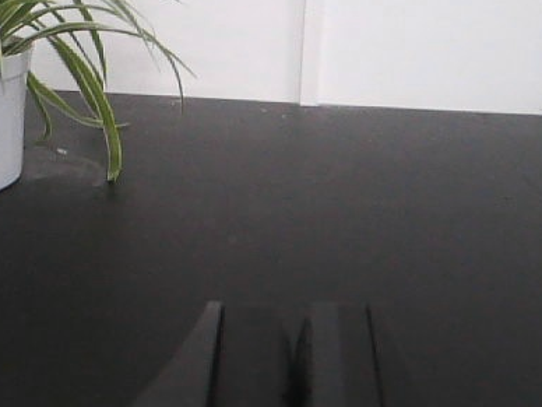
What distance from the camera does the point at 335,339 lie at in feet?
0.333

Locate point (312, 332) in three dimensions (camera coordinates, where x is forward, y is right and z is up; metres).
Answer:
(0.103, 0.006, -0.019)

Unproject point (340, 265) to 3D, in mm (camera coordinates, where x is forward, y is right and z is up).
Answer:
(549, 55, -49)

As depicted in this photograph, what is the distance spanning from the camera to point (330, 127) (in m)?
0.914

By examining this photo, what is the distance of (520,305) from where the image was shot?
500mm

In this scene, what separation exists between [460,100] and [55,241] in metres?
0.675

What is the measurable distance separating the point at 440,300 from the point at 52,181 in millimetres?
399

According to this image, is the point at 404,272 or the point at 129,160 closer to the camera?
the point at 404,272

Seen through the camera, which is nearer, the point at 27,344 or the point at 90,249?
the point at 27,344

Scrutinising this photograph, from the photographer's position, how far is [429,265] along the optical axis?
554mm

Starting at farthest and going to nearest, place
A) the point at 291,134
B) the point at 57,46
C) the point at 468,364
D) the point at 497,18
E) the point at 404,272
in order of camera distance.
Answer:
the point at 497,18, the point at 291,134, the point at 57,46, the point at 404,272, the point at 468,364

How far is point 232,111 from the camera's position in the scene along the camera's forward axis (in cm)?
97.0

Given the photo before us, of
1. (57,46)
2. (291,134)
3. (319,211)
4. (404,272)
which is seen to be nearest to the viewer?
(404,272)

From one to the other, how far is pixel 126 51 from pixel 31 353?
0.661 m

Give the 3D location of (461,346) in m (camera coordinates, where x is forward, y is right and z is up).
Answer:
(0.450, 0.124, -0.093)

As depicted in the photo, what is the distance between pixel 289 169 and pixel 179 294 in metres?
0.286

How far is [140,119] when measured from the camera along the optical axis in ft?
2.986

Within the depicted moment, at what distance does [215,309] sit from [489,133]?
86.3 cm

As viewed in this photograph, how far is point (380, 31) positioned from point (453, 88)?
0.466 ft

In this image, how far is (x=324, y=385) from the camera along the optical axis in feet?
0.300

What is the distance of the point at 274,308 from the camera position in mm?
486

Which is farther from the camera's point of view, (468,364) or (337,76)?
(337,76)

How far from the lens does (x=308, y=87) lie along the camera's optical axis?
1.019 metres
